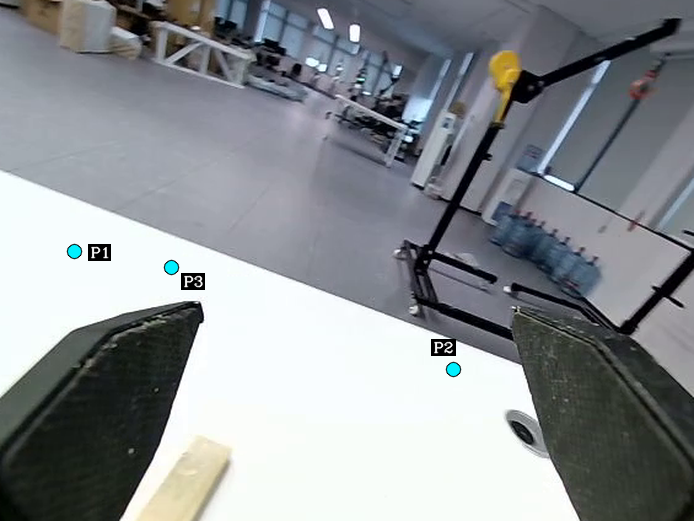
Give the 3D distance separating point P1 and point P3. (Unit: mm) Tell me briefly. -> 82mm or so.
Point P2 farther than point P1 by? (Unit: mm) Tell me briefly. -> 65mm, approximately.
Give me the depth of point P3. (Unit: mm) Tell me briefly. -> 401mm from the camera.
